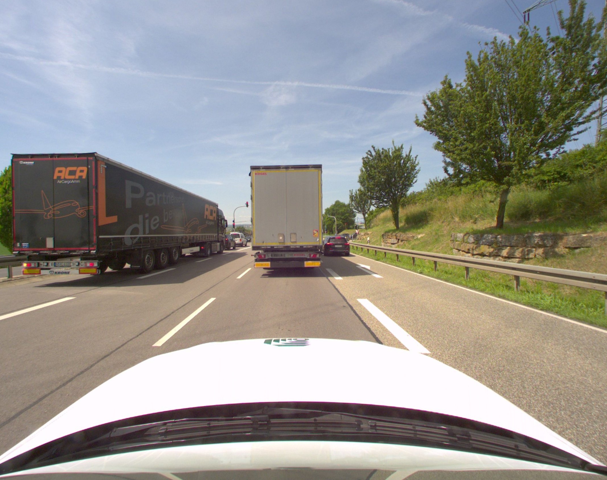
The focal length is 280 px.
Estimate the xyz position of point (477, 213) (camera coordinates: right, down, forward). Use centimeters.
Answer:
(977, -152, 1651)

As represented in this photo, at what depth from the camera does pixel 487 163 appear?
32.8ft

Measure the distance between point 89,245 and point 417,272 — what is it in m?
11.6

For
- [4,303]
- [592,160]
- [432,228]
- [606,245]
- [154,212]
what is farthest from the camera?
[432,228]

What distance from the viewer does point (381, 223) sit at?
32818 millimetres

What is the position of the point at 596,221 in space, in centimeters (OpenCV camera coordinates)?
(953, -60, 985)

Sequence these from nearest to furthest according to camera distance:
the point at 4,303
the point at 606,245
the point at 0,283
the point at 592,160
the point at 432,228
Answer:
the point at 4,303 < the point at 0,283 < the point at 606,245 < the point at 592,160 < the point at 432,228

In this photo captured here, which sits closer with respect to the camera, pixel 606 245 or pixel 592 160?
pixel 606 245

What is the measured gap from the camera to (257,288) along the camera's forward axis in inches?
314

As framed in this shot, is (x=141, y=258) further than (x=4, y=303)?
Yes

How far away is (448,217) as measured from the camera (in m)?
19.8

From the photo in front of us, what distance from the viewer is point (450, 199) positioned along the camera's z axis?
76.6 feet

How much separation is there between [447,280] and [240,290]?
667 centimetres

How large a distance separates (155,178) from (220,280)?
18.5 ft

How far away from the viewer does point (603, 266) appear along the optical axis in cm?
800

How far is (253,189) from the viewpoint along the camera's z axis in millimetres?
9674

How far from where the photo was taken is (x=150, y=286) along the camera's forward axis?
8167 mm

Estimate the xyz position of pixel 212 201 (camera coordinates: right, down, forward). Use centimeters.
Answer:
(-672, -275, 1977)

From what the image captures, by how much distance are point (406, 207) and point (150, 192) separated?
2653cm

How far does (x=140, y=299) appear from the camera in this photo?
251 inches

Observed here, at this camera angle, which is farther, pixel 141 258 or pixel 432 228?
pixel 432 228

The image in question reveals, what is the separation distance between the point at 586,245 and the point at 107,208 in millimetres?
14460

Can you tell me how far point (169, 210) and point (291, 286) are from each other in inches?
309
